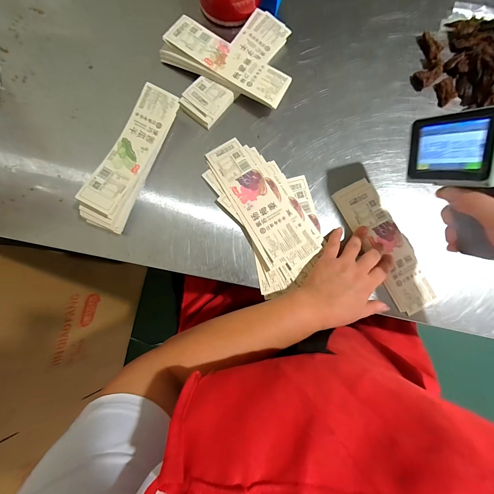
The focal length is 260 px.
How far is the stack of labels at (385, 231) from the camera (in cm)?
36.5
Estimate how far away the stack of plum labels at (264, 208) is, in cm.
36.3
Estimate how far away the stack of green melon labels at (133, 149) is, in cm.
33.5
